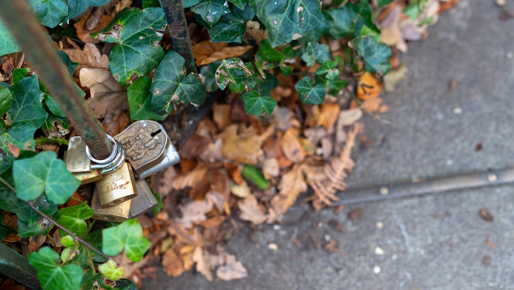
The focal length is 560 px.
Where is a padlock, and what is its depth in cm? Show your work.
Position in the image: (147, 148)
Opposite edges: (127, 126), (166, 167)
Apparent size = sqrt((166 - 127)^2 + (167 - 126)^2) = 57 px
Physical size ≈ 6.2 cm
Depth = focal length * physical size / apparent size = 560 * 6.2 / 57 = 60.9 cm
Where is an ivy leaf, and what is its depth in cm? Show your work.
Position in the image: (134, 42)
Opposite edges: (121, 83), (146, 8)
Apparent size = sqrt((146 - 121)^2 + (83 - 8)^2) = 79 px
Physical size ≈ 8.7 cm
Depth = focal length * physical size / apparent size = 560 * 8.7 / 79 = 61.7 cm
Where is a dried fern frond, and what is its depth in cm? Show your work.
Position in the image: (335, 171)
Opposite edges: (317, 208), (361, 124)
Apparent size = sqrt((361 - 317)^2 + (208 - 124)^2) = 95 px
Physical size ≈ 13.3 cm
Depth = focal length * physical size / apparent size = 560 * 13.3 / 95 = 78.4 cm
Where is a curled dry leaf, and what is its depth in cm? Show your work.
Position in the image: (216, 51)
Opposite edges: (193, 53), (251, 48)
Apparent size = sqrt((251 - 193)^2 + (53 - 48)^2) = 58 px
Physical size ≈ 7.2 cm
Depth = focal length * physical size / apparent size = 560 * 7.2 / 58 = 69.5 cm
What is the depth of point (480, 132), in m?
0.810
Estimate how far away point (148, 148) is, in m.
0.613
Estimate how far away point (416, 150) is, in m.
0.805
